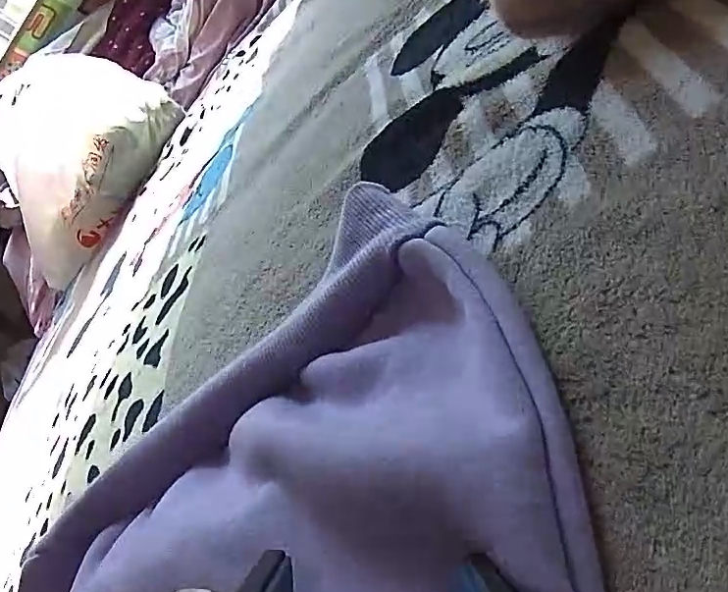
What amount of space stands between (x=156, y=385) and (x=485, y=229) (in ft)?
0.853

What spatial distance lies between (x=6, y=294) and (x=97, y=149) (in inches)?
49.77

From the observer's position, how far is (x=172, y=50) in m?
1.276

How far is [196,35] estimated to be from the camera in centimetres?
122.9

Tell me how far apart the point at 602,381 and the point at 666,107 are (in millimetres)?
95

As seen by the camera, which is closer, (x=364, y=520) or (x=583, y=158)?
(x=364, y=520)

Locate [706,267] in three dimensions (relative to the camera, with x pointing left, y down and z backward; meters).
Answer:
(-0.080, -0.009, -0.159)

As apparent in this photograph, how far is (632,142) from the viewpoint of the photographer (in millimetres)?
211

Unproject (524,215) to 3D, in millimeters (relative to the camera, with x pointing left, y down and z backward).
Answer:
(-52, -27, -235)

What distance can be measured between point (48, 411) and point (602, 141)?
701mm

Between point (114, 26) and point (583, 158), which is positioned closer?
point (583, 158)

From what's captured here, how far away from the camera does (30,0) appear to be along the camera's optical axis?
167.2 centimetres

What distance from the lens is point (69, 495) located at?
1.546 feet

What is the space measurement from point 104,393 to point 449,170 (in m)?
0.355

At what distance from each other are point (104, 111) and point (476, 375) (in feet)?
3.542

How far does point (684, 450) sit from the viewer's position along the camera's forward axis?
0.136 m

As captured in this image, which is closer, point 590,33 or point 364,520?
point 364,520

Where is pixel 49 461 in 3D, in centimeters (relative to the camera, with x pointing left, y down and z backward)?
(28.3, 14.1, -59.9)

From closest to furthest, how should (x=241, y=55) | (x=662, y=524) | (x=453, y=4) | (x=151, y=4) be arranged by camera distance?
(x=662, y=524) → (x=453, y=4) → (x=241, y=55) → (x=151, y=4)

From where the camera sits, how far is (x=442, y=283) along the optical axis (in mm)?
222

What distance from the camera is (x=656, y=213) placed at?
0.183m

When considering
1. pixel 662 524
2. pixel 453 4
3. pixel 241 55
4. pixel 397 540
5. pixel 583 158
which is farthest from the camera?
pixel 241 55

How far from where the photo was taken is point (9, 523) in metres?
0.623
